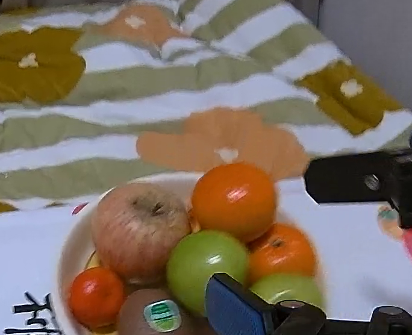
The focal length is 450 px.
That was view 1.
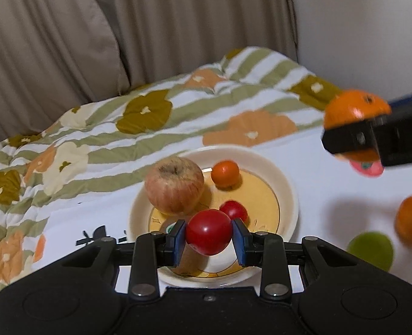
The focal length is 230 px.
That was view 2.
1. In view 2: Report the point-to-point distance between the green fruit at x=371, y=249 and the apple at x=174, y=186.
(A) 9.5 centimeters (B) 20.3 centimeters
B
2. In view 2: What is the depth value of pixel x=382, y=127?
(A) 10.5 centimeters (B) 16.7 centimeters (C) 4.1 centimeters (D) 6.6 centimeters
D
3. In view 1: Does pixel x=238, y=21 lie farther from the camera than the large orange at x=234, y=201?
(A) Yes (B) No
A
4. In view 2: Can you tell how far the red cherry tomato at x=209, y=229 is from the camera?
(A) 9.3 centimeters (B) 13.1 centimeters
B
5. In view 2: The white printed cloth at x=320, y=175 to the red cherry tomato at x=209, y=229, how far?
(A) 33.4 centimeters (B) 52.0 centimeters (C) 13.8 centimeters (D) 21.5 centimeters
D
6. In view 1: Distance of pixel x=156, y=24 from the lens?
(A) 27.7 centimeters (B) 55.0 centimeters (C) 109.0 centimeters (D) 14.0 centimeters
C
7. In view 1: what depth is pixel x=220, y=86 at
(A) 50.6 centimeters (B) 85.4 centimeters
B
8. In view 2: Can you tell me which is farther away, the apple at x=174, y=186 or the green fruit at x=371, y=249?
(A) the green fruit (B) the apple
B
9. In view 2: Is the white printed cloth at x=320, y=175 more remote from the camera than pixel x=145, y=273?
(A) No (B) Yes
B
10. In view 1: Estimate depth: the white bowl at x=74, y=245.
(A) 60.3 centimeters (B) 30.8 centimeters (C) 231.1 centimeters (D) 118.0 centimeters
B
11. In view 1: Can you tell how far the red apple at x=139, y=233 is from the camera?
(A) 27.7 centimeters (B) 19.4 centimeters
A
